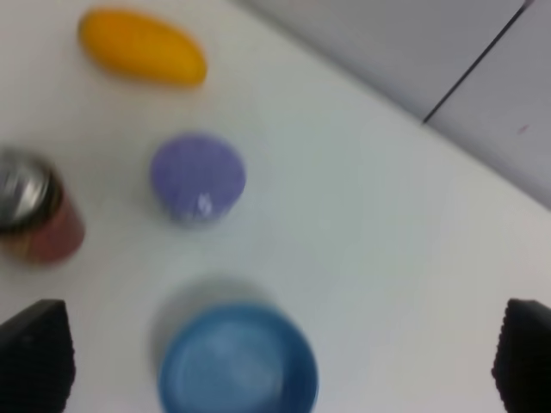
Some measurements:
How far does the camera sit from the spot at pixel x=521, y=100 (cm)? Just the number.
47.0
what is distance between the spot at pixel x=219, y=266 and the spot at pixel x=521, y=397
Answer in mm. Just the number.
339
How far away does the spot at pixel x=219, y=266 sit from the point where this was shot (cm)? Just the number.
43.7
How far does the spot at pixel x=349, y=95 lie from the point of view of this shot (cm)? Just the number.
53.9
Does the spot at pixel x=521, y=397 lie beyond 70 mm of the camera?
yes
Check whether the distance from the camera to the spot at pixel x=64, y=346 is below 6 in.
yes
